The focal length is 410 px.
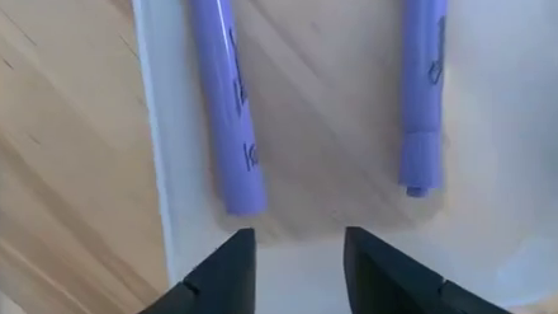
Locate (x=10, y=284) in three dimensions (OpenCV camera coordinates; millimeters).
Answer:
(-125, 59, 184)

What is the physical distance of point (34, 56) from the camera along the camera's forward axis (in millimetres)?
175

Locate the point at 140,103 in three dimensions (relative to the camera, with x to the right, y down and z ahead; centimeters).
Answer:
(-6.1, -2.3, 18.0)

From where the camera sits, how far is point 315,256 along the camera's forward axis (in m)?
0.190

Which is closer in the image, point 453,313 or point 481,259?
point 453,313

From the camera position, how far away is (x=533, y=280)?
0.646 ft

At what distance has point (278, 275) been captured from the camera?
19.0cm

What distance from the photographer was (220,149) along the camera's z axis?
0.549ft

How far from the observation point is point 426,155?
0.173 m

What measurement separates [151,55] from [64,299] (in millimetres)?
120

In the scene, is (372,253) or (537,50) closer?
(372,253)

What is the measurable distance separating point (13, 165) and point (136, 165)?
0.181 ft

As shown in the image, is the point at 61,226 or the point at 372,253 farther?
the point at 61,226

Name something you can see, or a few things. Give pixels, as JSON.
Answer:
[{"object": "clear bin", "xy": [184, 137]}]

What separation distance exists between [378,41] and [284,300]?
12.5 centimetres

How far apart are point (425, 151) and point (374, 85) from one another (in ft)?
0.120

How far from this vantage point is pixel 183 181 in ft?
0.603

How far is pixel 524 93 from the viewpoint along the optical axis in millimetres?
188
